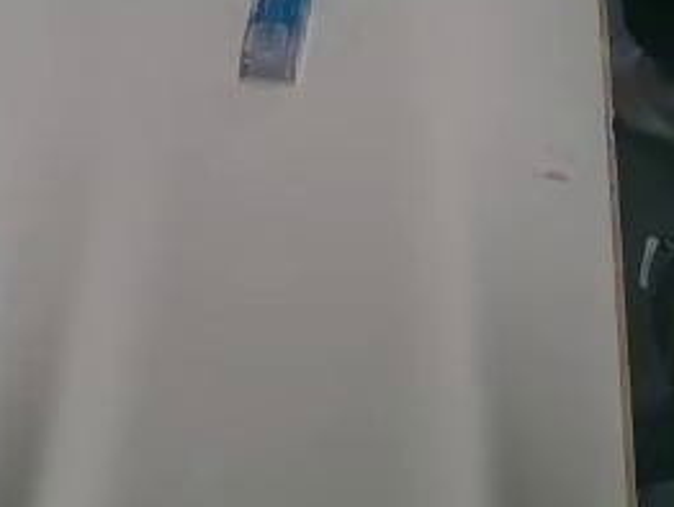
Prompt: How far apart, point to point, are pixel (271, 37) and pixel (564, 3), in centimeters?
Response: 6.2 centimeters

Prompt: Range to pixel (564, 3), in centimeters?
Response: 21.7 centimeters

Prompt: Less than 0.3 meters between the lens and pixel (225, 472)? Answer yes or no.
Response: yes

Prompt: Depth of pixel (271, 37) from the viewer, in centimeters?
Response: 21.1 centimeters

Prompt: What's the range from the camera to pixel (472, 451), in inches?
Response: 6.6 inches

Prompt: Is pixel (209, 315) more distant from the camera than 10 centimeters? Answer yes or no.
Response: yes

